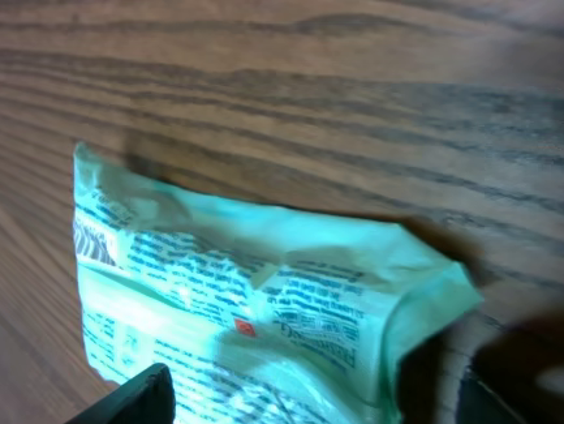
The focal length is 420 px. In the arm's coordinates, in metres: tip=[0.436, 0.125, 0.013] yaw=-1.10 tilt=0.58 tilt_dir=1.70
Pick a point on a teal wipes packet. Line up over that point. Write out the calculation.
Teal wipes packet: at (282, 300)
Where the gripper would land: (313, 388)
Gap right in the image ≈ -0.010 m
Gap up in the image ≈ 0.018 m
Image right, in the arm's axes = (cos(yaw), sin(yaw)) = (cos(-1.10), sin(-1.10)) = (0.454, -0.891)
Image up, in the arm's axes = (-sin(yaw), cos(yaw)) = (0.891, 0.454)
Move = gap right * image right + gap up * image up = -0.010 * (0.454, -0.891) + 0.018 * (0.891, 0.454) = (0.011, 0.017) m
Goal = tip + move = (0.436, 0.125) + (0.011, 0.017) = (0.447, 0.142) m
Length of the move = sqrt(0.011^2 + 0.017^2) = 0.02025 m
Lined up before the move (within 0.02 m)? 0.02025 >= 0.02, so no
